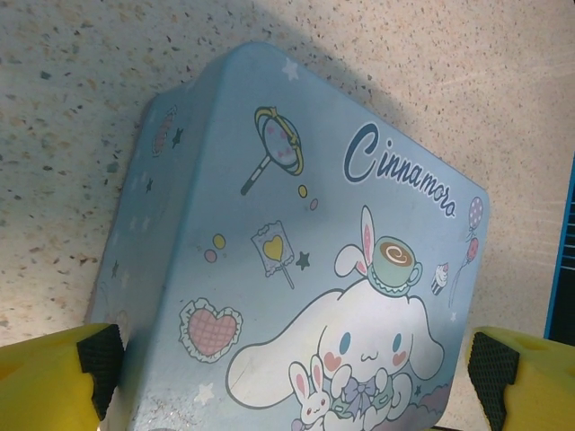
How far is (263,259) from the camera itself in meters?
0.10

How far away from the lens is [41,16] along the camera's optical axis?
4.86 inches

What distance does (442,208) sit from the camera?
16.0 cm

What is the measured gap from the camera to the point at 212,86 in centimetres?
9.2

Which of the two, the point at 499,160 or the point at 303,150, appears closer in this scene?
the point at 303,150

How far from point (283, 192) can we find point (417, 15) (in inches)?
9.16

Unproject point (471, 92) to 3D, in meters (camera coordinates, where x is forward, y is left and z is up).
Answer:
(0.321, -0.170, 0.114)

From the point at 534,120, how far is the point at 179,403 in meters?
0.50

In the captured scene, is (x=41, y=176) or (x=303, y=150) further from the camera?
(x=41, y=176)

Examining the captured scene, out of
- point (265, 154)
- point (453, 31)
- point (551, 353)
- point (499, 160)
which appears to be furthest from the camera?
point (499, 160)

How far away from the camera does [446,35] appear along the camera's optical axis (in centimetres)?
28.7

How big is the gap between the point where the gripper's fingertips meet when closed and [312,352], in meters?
0.03

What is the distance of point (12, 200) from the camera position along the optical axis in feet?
0.41

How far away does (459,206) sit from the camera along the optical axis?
170mm

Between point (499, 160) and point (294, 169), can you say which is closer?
point (294, 169)

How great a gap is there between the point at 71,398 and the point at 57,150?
93mm

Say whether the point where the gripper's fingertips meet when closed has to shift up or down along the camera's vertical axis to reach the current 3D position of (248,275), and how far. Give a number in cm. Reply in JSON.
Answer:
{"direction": "up", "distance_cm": 1.7}

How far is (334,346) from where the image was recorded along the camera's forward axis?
0.410ft

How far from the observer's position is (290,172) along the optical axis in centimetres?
10.4

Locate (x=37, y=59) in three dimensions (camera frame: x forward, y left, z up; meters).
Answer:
(0.124, 0.090, 0.056)

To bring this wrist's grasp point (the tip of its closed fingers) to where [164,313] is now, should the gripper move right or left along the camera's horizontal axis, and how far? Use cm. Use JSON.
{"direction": "left", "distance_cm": 3.0}

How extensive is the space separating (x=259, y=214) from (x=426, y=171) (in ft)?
0.28

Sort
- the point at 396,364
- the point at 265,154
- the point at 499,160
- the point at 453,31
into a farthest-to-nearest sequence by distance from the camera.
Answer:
the point at 499,160, the point at 453,31, the point at 396,364, the point at 265,154

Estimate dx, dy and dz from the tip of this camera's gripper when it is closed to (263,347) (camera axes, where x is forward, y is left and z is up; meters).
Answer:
(0.011, 0.008, -0.005)

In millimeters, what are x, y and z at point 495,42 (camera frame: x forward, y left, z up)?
(342, -206, 170)

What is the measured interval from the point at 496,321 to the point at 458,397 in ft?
0.35

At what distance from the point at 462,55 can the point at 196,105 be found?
296 millimetres
